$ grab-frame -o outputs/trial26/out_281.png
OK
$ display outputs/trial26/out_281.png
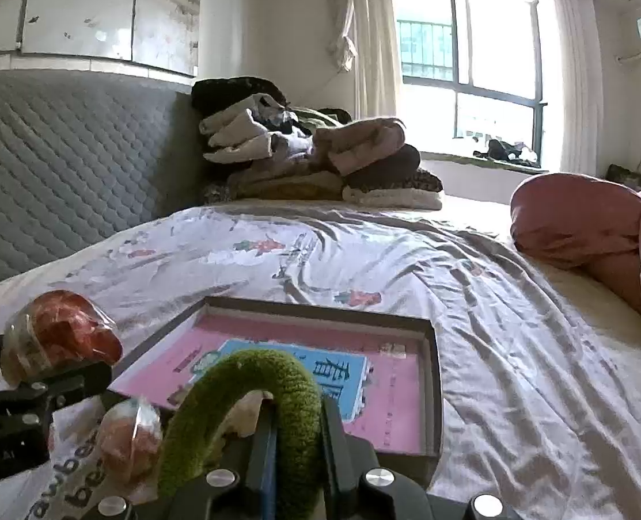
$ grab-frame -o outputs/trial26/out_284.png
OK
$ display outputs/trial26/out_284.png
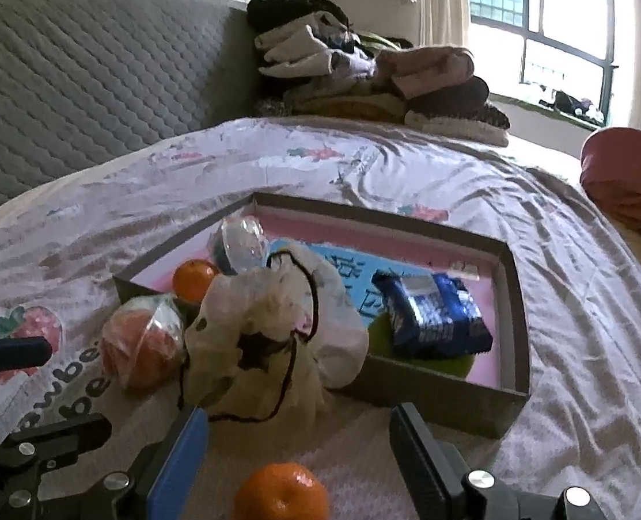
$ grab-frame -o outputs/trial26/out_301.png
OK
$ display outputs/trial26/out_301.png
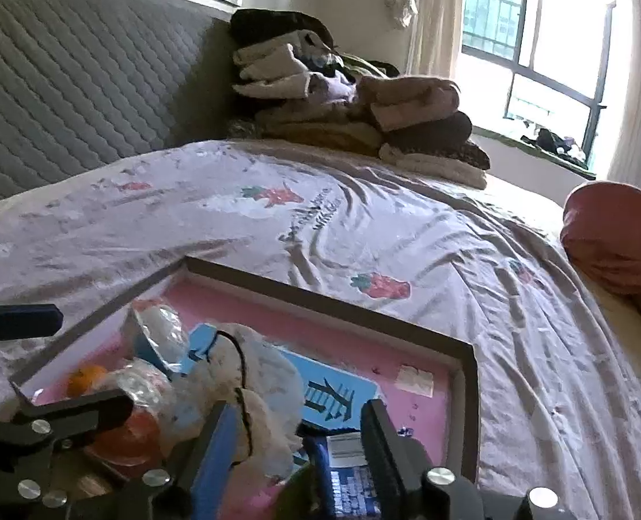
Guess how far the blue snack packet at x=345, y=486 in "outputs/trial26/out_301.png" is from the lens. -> 14 cm
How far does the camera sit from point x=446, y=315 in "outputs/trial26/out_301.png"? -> 38 cm
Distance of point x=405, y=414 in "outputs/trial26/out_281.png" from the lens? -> 29 cm
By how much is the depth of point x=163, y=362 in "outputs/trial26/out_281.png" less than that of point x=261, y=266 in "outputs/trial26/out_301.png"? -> 6 cm
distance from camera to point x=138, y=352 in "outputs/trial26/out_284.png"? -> 16 cm
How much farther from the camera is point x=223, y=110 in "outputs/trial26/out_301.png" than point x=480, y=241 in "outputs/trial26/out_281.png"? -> 48 cm
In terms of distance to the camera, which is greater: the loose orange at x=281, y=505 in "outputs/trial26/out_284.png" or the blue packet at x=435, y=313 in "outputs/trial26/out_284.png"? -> the blue packet
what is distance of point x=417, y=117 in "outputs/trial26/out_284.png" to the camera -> 118 cm
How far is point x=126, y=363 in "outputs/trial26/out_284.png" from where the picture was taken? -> 16 cm
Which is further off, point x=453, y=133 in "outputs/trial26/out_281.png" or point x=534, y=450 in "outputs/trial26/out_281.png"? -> point x=453, y=133 in "outputs/trial26/out_281.png"
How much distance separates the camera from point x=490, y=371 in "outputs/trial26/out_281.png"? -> 35 cm
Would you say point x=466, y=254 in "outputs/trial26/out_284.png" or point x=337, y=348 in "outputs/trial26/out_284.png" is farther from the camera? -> point x=466, y=254 in "outputs/trial26/out_284.png"
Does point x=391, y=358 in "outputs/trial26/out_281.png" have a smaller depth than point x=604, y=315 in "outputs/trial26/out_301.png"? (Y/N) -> Y
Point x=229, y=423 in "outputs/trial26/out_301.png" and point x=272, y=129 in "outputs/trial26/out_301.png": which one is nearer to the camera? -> point x=229, y=423 in "outputs/trial26/out_301.png"
